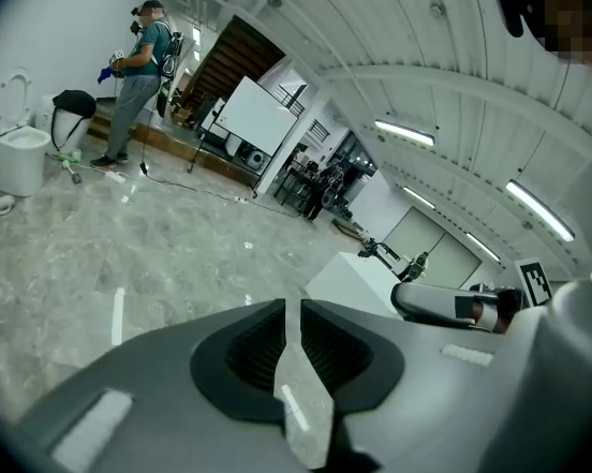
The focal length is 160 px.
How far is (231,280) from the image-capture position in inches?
47.51

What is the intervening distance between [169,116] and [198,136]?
4.265 feet

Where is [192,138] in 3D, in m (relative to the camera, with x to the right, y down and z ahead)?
(-2.029, -1.879, 2.497)

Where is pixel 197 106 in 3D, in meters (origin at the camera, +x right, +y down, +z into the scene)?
(-2.769, -3.603, 3.281)

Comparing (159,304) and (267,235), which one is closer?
(159,304)

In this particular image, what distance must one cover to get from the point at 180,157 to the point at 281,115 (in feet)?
6.164

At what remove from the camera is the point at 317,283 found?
1629 millimetres

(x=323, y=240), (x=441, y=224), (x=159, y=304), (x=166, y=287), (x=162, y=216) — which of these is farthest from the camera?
(x=441, y=224)

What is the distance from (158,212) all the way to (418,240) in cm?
686.0

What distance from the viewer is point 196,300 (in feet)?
2.958

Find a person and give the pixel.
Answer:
(142, 72)

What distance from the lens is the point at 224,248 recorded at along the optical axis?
56.44 inches

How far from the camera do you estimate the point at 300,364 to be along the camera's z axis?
982 mm

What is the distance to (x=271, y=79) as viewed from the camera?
2.413 metres

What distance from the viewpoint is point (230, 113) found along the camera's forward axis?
6.306 ft

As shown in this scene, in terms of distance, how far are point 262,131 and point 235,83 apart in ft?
7.176

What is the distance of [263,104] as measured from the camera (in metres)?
2.049

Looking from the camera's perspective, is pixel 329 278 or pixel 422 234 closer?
pixel 329 278
